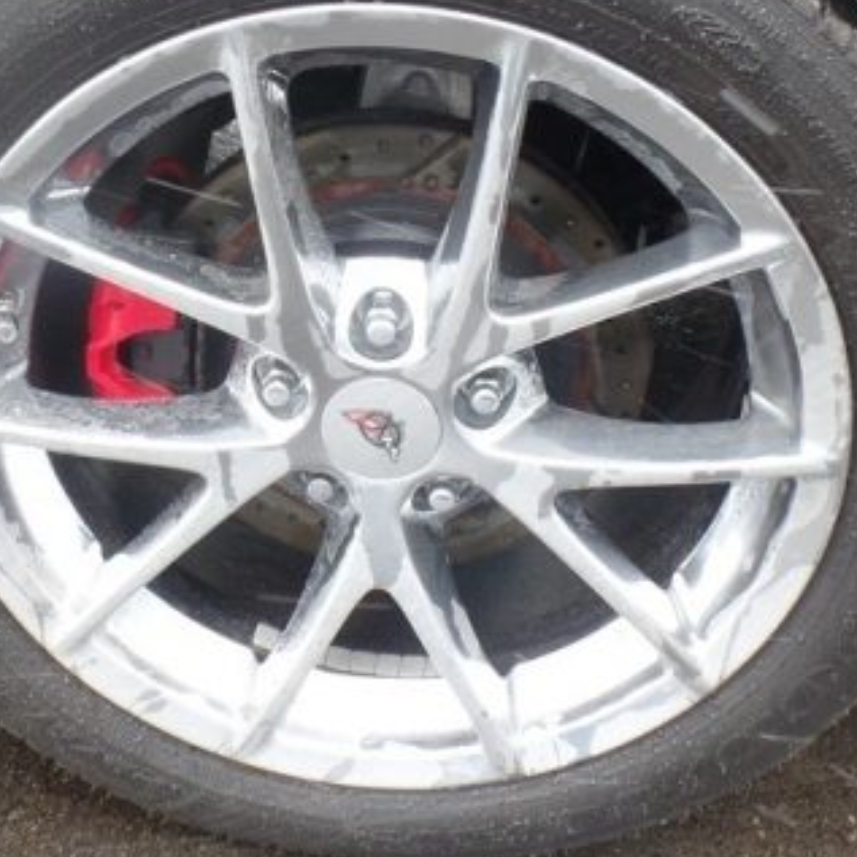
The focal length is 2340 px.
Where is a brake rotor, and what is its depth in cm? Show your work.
Location: (409, 220)
Opposite edges: (236, 155), (636, 414)
Span in the image = √((636 - 236)² + (414 - 155)²) = 477 px
Real span ≈ 29.0 cm
Distance from the camera = focal length × real span / span in the image = 2340 × 29.0 / 477 = 142.3 cm
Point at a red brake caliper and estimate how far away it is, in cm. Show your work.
Location: (125, 325)
Opposite edges: (109, 401), (163, 160)
Span in the image = √((163 - 109)² + (401 - 160)²) = 247 px
Real span ≈ 15.0 cm
Distance from the camera = focal length × real span / span in the image = 2340 × 15.0 / 247 = 142.1 cm
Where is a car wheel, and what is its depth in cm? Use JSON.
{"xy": [398, 328], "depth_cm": 129.3}
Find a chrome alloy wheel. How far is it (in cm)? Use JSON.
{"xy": [377, 409], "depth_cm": 131.0}
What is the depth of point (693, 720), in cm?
137.1
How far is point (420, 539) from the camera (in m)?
1.379
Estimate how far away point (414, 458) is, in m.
1.326
